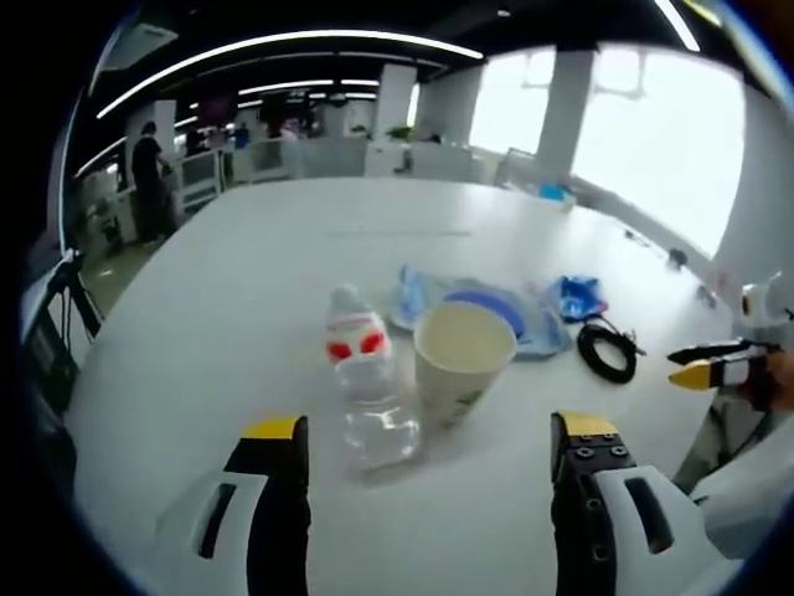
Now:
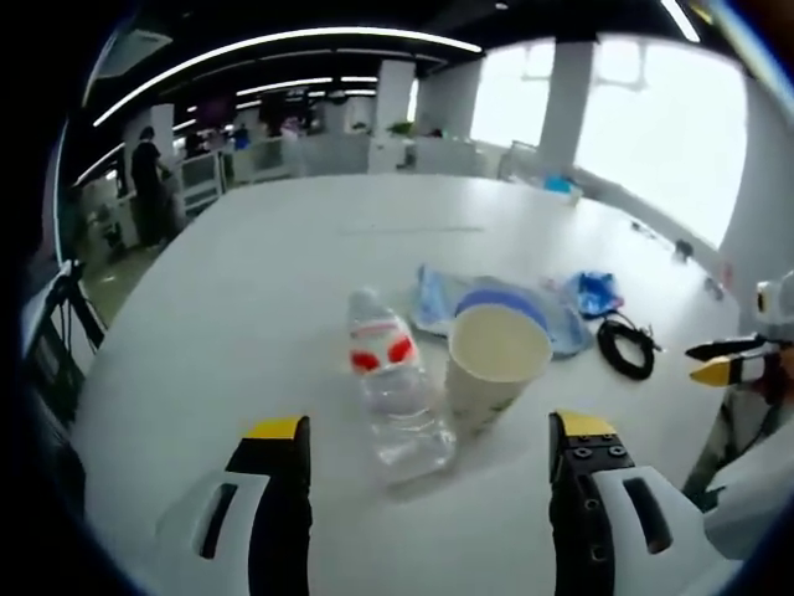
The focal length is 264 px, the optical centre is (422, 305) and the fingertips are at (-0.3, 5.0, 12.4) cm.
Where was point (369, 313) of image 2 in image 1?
[349, 308]
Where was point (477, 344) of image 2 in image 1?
[443, 338]
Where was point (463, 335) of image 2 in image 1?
[430, 330]
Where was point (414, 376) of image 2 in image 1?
[386, 368]
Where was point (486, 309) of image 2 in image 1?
[455, 306]
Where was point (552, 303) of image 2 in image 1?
[533, 306]
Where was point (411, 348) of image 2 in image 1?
[383, 341]
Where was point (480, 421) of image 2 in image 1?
[450, 414]
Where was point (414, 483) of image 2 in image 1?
[383, 470]
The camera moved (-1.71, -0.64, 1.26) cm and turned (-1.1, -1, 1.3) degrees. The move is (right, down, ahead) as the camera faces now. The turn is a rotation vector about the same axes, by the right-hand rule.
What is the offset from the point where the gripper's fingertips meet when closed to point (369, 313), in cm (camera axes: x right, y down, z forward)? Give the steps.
In image 1: (349, 308)
Lens distortion: too large to triangulate
Depth: about 22.4 cm
Right of the camera = (x - centre x) * depth / focal length = (369 - 422) * 22.4 / 264 = -4.5 cm
Down from the camera = (y - centre y) * depth / focal length = (313 - 305) * 22.4 / 264 = 0.7 cm
Offset = (right, down, depth) - fingertips = (-4.5, 0.7, 22.4) - (-0.3, 5.0, 12.4) = (-4.2, -4.3, 10.0) cm
Between the fingers? no
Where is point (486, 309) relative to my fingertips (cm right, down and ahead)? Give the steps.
In image 1: (455, 306)
Lens distortion: too large to triangulate
Depth: about 18.9 cm
Right of the camera = (x - centre x) * depth / focal length = (486 - 422) * 18.9 / 264 = 4.6 cm
Down from the camera = (y - centre y) * depth / focal length = (309 - 305) * 18.9 / 264 = 0.3 cm
Offset = (right, down, depth) - fingertips = (4.6, 0.3, 18.9) - (-0.3, 5.0, 12.4) = (4.9, -4.7, 6.5) cm
Between the fingers? no
